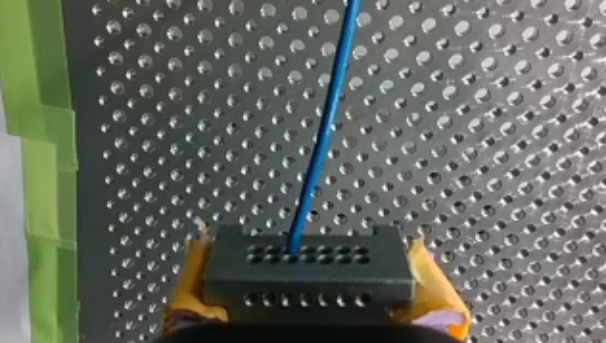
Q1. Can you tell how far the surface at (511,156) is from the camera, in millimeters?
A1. 383 millimeters

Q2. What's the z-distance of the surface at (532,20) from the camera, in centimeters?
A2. 34.9 centimeters

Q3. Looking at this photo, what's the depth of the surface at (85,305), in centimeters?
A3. 46.9 centimeters

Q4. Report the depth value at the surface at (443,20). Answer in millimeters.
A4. 353 millimeters

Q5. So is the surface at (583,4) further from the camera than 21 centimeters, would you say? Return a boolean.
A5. true

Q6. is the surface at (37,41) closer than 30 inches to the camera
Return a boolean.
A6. true

